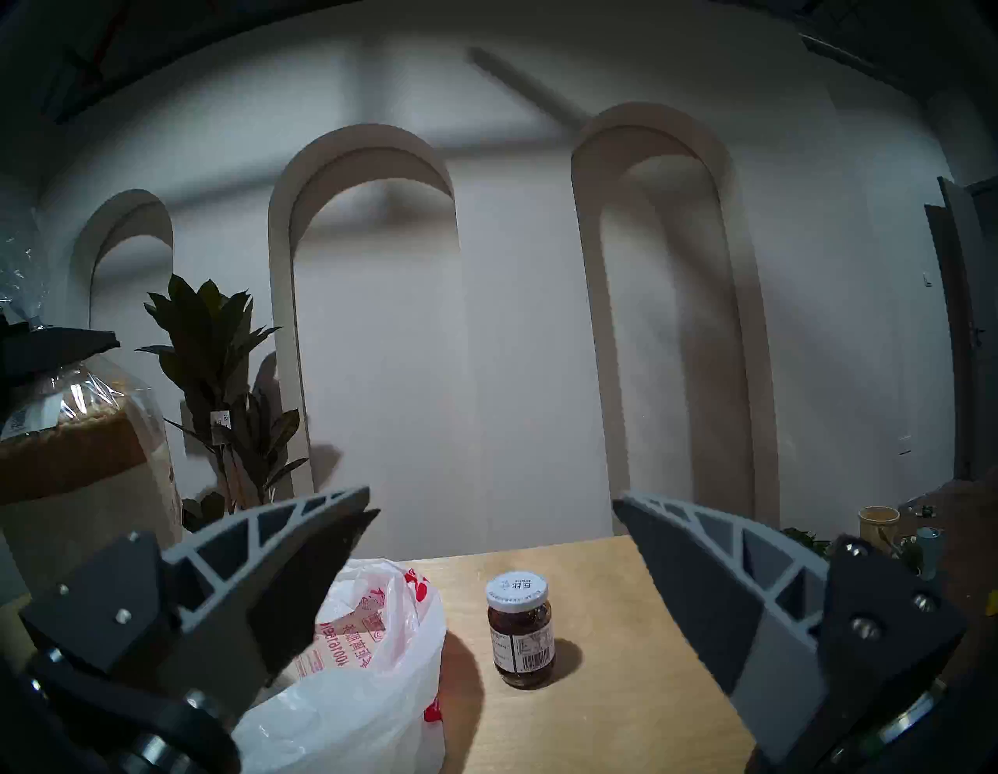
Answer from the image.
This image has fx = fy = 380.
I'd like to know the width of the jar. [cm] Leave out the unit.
5.4
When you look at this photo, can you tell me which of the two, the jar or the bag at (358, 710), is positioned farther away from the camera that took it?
jar
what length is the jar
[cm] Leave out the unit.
10.5
